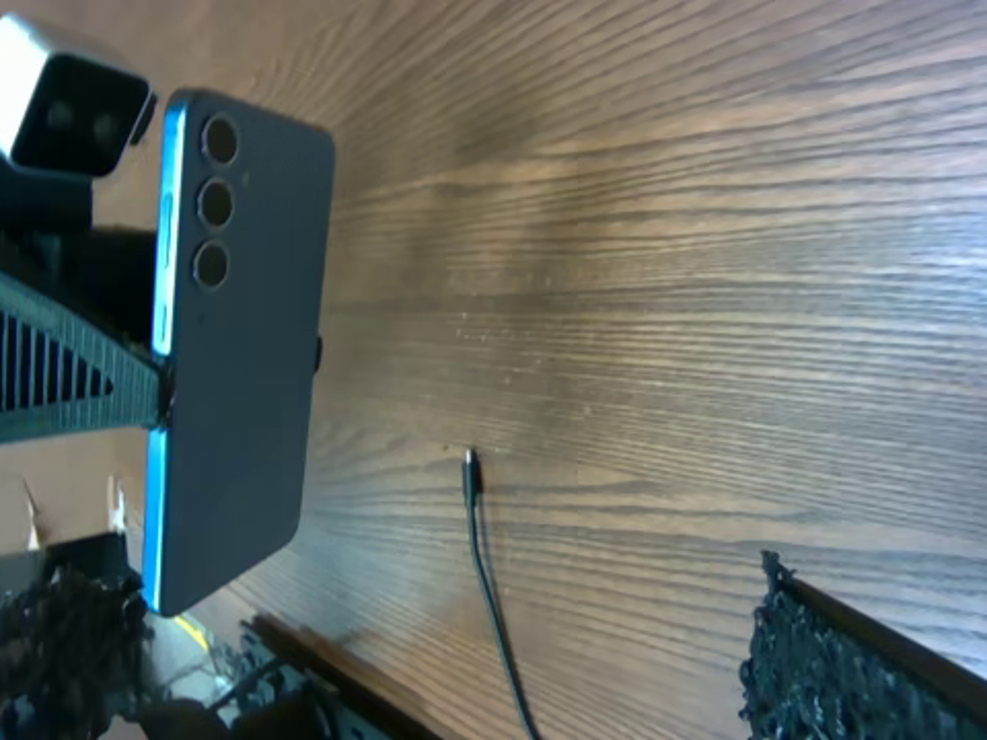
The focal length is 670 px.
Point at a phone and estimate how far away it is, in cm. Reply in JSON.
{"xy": [247, 161], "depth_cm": 19.5}
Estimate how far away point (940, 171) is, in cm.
21.8
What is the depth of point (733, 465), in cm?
27.9
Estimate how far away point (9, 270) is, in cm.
18.2
